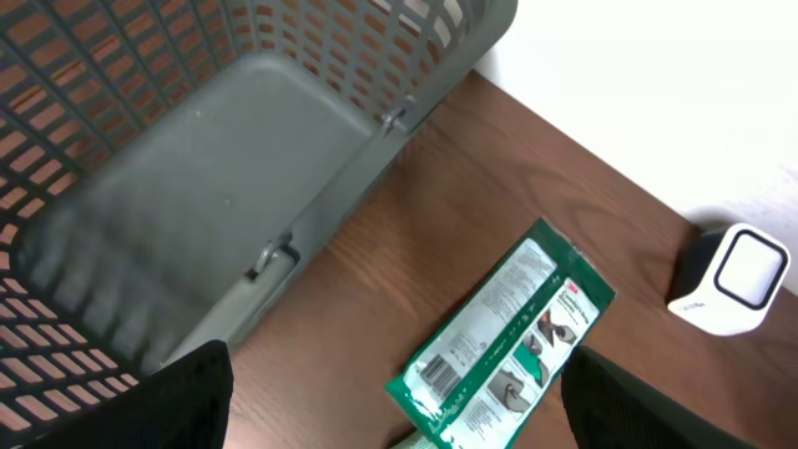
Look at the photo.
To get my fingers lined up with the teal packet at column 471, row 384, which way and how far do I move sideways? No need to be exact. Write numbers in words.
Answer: Seven centimetres to the right.
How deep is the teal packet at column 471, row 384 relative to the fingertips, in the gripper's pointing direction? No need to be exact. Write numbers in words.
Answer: Twenty-four centimetres.
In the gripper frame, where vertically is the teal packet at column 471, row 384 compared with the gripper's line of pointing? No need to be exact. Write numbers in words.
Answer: Twenty-seven centimetres down.
